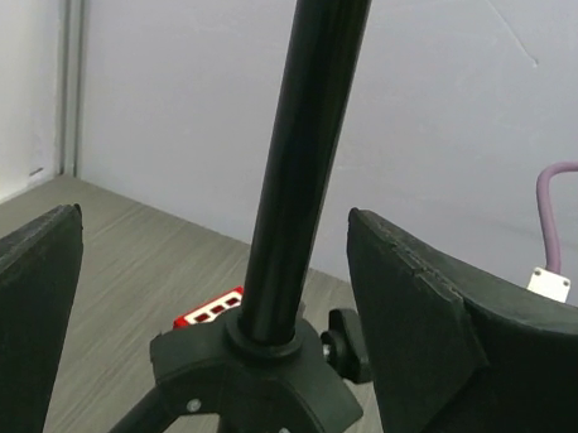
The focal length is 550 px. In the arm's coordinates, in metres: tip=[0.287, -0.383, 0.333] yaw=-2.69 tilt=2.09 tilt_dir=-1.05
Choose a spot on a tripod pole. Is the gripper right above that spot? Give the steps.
Tripod pole: pixel (307, 130)
Spot straight below the gripper: (194, 376)
Gap right in the image ≈ 0.021 m
Gap up in the image ≈ 0.005 m
Image right, in the arm's axes = (cos(yaw), sin(yaw)) = (cos(-2.69), sin(-2.69)) = (-0.900, -0.436)
Image up, in the arm's axes = (-sin(yaw), cos(yaw)) = (0.436, -0.900)
Move = gap right * image right + gap up * image up = 0.021 * (-0.900, -0.436) + 0.005 * (0.436, -0.900) = (-0.017, -0.014) m
New position = tip + move = (0.287, -0.383) + (-0.017, -0.014) = (0.270, -0.397) m
Length of the move = sqrt((-0.017)^2 + (-0.014)^2) = 0.022 m
Lined up (within 0.02 m)? 0.022 >= 0.02, so no
